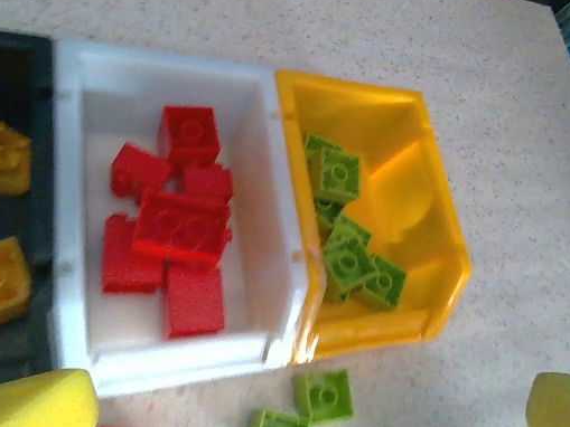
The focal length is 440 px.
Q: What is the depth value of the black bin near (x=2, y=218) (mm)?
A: 261
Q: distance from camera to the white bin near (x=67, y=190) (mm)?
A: 206
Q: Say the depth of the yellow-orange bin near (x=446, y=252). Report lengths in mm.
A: 292
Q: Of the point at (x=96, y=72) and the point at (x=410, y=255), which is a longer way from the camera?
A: point at (x=410, y=255)
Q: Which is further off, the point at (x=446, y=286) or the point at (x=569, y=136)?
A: point at (x=569, y=136)
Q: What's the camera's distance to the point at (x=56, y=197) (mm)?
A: 202
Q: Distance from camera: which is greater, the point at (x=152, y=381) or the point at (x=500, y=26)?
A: point at (x=500, y=26)
